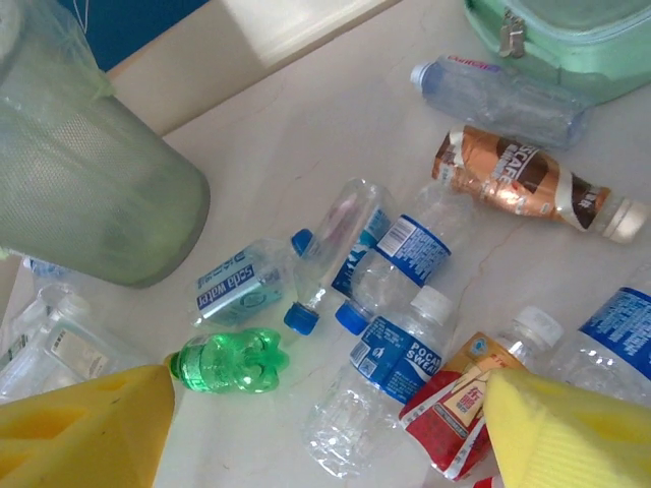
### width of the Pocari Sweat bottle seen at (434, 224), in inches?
Approx. 2.1 inches

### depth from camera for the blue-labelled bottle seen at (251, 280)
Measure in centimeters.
Approx. 41.0 centimeters

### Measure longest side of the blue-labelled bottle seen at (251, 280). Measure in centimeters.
Approx. 15.0 centimeters

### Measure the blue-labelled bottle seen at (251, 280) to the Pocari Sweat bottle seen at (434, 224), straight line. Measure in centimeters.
Approx. 19.0 centimeters

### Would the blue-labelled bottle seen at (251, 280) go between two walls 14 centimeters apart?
Yes

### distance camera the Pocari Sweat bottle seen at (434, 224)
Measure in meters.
Approx. 0.338 meters

